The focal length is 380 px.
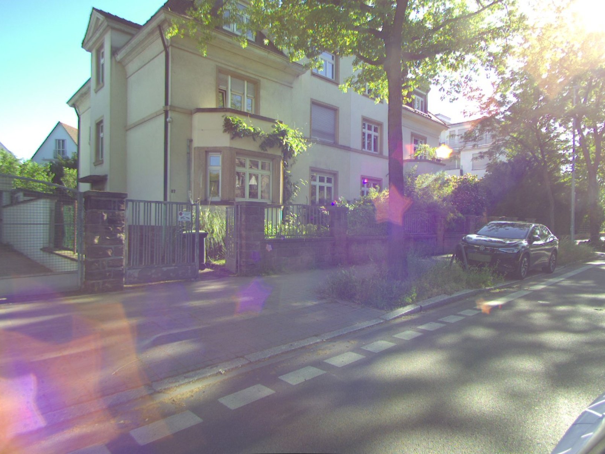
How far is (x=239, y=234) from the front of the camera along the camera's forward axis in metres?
9.35

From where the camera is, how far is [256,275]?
9019 millimetres

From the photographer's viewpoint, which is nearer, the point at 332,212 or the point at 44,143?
the point at 332,212

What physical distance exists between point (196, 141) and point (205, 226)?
3380 millimetres

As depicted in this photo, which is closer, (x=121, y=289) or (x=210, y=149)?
(x=121, y=289)

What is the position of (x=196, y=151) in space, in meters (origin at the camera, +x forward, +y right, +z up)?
(13.35, -3.83, 2.61)

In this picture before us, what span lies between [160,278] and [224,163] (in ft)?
20.5

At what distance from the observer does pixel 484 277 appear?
9.09 meters

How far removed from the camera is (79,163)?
852 inches

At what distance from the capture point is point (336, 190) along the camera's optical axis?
1927cm

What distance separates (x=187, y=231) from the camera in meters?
10.3

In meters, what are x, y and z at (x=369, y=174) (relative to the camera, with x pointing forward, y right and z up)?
(21.09, 3.76, 2.83)

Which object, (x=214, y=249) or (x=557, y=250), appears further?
(x=557, y=250)

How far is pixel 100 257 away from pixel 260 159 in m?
8.37

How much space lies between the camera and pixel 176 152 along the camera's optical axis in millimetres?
13135

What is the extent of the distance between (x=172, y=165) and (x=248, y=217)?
17.4 feet

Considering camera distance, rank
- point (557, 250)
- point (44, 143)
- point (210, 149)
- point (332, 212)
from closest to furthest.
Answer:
point (332, 212) < point (210, 149) < point (557, 250) < point (44, 143)

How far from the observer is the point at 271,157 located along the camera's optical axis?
14.7 m

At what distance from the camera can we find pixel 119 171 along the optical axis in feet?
52.1

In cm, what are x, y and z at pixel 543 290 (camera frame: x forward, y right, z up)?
(883, 558, -141)

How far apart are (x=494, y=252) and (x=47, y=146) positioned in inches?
2360

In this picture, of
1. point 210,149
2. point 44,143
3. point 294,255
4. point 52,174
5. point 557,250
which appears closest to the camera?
point 294,255

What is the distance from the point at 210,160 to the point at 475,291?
12.0 meters
